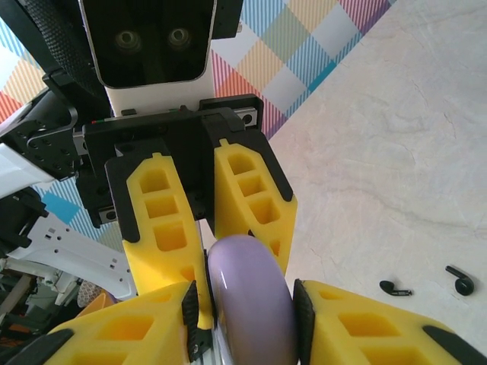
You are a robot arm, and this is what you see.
Query: Distance of the black earbud at (464, 284) from the gripper fingertips?
Result: Around 29.6 cm to the black earbud at (464, 284).
